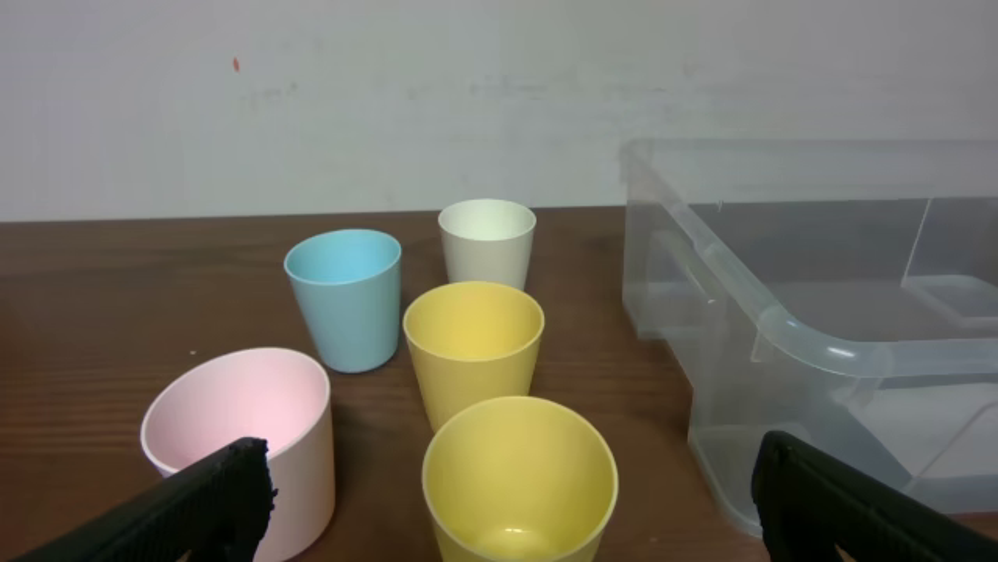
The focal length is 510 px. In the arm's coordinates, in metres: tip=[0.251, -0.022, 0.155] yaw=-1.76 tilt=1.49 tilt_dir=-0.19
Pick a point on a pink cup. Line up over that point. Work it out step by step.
Pink cup: at (254, 392)
Where the gripper would land: below the picture
Error right in the picture ≈ -0.121 m
Error up in the picture ≈ 0.128 m
Picture right, in the arm's axes = (cos(yaw), sin(yaw)) = (cos(-1.76), sin(-1.76)) = (-0.188, -0.982)
Picture up, in the arm's axes = (-sin(yaw), cos(yaw)) = (0.982, -0.188)
Move = error right * picture right + error up * picture up = -0.121 * (-0.188, -0.982) + 0.128 * (0.982, -0.188) = (0.148, 0.095) m
Target = tip + move = (0.251, -0.022) + (0.148, 0.095) = (0.399, 0.073) m
Length of the move = sqrt(0.148^2 + 0.095^2) = 0.176 m
Lined up before moving (within 0.02 m)? 0.176 >= 0.02, so no
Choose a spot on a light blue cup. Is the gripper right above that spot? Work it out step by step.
Light blue cup: at (340, 266)
Where the gripper would land: below the picture
Error right in the picture ≈ -0.111 m
Error up in the picture ≈ 0.254 m
Picture right, in the arm's axes = (cos(yaw), sin(yaw)) = (cos(-1.76), sin(-1.76)) = (-0.188, -0.982)
Picture up, in the arm's axes = (-sin(yaw), cos(yaw)) = (0.982, -0.188)
Move = error right * picture right + error up * picture up = -0.111 * (-0.188, -0.982) + 0.254 * (0.982, -0.188) = (0.270, 0.061) m
Target = tip + move = (0.251, -0.022) + (0.270, 0.061) = (0.521, 0.039) m
Length of the move = sqrt(0.270^2 + 0.061^2) = 0.277 m
Lined up (within 0.02 m)? 0.277 >= 0.02, so no
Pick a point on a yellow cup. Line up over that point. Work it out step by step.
Yellow cup: at (473, 322)
Where the gripper would land: below the picture
Error right in the picture ≈ -0.013 m
Error up in the picture ≈ 0.196 m
Picture right, in the arm's axes = (cos(yaw), sin(yaw)) = (cos(-1.76), sin(-1.76)) = (-0.188, -0.982)
Picture up, in the arm's axes = (-sin(yaw), cos(yaw)) = (0.982, -0.188)
Move = error right * picture right + error up * picture up = -0.013 * (-0.188, -0.982) + 0.196 * (0.982, -0.188) = (0.195, -0.024) m
Target = tip + move = (0.251, -0.022) + (0.195, -0.024) = (0.446, -0.046) m
Length of the move = sqrt(0.195^2 + (-0.024)^2) = 0.196 m
Lined up before moving (within 0.02 m)? 0.196 >= 0.02, so no
